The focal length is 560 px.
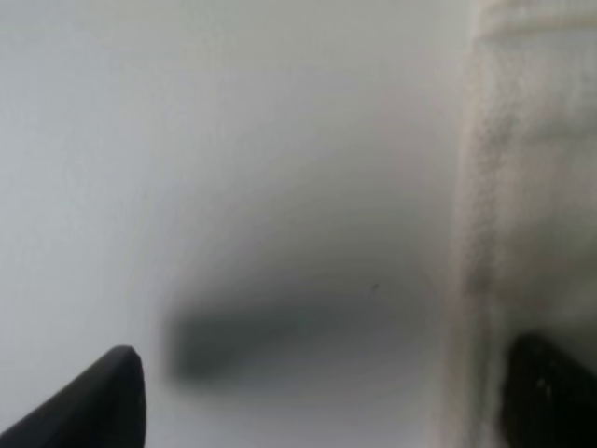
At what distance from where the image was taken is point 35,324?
13.6 centimetres

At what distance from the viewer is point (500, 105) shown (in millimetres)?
110

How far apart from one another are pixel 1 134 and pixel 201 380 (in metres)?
0.070

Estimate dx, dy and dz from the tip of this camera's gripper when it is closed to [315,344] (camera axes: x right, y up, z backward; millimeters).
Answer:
(-1, 3, -7)

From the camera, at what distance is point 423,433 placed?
136 millimetres

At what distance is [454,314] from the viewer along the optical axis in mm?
126

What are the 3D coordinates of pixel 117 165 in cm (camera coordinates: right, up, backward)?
(-4.0, 1.3, -12.1)

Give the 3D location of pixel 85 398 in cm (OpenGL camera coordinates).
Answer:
(-3.7, -2.9, -9.7)

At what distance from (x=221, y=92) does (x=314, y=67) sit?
19mm

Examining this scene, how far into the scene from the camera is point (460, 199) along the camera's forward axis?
118 mm

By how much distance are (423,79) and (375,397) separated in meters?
0.073

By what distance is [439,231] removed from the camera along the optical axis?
0.120 metres

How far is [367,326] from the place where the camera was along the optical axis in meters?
0.128

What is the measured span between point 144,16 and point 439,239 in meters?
0.075

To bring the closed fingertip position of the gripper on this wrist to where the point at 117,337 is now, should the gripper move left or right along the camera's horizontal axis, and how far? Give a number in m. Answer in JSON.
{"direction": "left", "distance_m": 0.048}

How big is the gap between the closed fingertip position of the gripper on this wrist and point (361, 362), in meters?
0.013

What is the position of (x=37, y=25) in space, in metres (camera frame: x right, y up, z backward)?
(-0.053, 0.040, -0.113)

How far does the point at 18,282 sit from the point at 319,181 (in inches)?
2.94

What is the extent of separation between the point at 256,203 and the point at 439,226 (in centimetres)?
3.9

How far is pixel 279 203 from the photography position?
0.397 ft

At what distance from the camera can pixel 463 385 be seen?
0.129 m
